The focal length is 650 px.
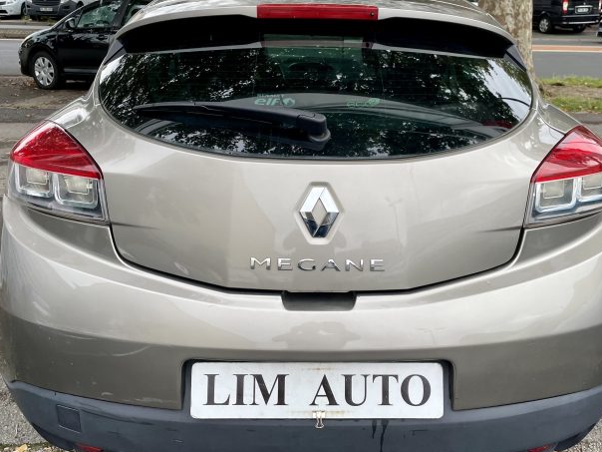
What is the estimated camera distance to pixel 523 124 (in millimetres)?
1791

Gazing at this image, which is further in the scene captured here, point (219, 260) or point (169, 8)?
point (169, 8)

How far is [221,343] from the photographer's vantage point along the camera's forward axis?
1549 mm

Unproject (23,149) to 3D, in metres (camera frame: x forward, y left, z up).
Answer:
(1.86, 0.79, 0.22)

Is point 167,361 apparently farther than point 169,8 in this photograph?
No

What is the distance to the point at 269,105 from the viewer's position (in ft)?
5.61

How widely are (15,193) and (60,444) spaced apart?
697 millimetres

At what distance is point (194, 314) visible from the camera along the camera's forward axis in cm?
156

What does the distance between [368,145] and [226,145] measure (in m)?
0.36

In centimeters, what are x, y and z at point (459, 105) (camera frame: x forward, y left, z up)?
(178, -44, 33)

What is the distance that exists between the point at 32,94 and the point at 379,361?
10.3 m

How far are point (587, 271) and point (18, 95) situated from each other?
404 inches

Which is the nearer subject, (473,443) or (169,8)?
(473,443)

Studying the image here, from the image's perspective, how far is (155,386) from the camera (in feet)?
5.22

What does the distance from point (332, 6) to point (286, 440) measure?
1.17 m

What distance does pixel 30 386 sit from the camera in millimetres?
1732

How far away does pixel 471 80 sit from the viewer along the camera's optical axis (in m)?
1.88

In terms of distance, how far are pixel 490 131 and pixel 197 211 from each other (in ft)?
2.62

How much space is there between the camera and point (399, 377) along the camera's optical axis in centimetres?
157

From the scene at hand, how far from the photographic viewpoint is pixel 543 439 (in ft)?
5.38

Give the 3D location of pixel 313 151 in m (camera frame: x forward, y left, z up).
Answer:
(1.61, -0.03, 0.19)
